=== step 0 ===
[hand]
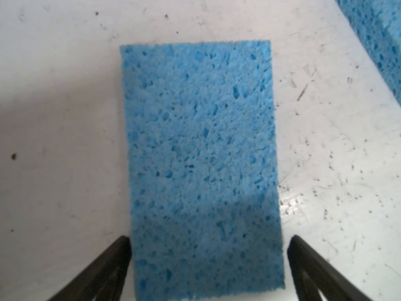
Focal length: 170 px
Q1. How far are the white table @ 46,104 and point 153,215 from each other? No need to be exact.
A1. approx. 3in

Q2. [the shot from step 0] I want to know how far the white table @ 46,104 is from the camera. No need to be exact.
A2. approx. 4in

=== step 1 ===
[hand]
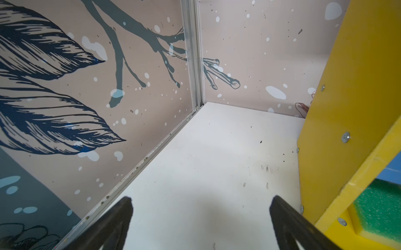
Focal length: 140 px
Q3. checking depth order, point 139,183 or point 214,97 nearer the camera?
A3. point 139,183

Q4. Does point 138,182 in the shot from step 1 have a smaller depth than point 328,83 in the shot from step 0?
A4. no

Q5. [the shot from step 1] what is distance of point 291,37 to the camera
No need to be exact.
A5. approx. 14in

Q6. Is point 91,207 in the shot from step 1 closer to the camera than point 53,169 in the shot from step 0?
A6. no

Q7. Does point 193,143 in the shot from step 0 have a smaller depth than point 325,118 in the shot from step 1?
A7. yes

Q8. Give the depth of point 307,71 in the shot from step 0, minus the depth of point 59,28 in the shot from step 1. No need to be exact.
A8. -4in

